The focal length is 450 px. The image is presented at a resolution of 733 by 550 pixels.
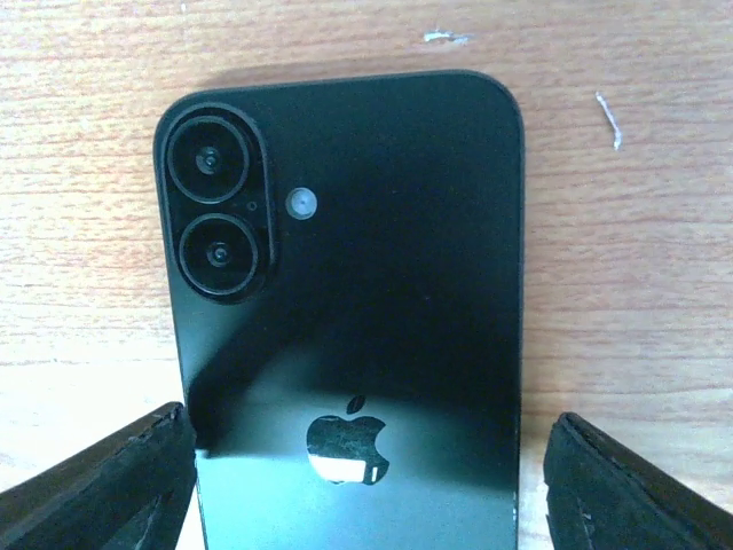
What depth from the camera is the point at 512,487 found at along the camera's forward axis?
0.302 ft

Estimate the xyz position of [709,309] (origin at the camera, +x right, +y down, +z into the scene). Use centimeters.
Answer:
(6.7, 0.7, 8.7)

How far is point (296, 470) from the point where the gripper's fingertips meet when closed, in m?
0.02

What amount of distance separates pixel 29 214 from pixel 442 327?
0.10 metres

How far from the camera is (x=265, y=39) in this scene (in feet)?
0.29

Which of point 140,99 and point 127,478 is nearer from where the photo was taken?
point 127,478

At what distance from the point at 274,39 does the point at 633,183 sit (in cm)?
7.5

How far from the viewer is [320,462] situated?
97mm

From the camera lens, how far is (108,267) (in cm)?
10.1

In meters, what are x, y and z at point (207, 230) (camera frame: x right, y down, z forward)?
(-0.031, -0.008, 0.088)

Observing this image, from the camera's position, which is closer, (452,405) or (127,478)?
(127,478)

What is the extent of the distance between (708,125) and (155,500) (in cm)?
12.1

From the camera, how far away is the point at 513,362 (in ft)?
0.29

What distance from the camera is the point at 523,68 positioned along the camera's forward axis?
0.08m

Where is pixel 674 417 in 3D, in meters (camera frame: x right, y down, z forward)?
(0.064, 0.030, 0.092)

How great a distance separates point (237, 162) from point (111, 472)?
56 millimetres

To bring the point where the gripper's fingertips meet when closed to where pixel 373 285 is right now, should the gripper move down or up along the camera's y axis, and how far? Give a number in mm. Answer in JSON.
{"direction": "up", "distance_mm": 30}

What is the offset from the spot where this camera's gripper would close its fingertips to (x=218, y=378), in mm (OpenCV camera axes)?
(-33, -10, 0)

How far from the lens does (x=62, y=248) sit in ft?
0.33

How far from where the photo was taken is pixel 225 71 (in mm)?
89

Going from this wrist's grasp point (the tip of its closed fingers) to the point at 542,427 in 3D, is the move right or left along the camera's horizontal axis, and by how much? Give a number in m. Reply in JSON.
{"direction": "right", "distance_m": 0.036}

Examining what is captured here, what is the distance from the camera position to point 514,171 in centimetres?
8.1

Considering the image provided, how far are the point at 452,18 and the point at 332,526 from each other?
0.355ft

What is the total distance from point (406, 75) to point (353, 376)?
0.193 feet
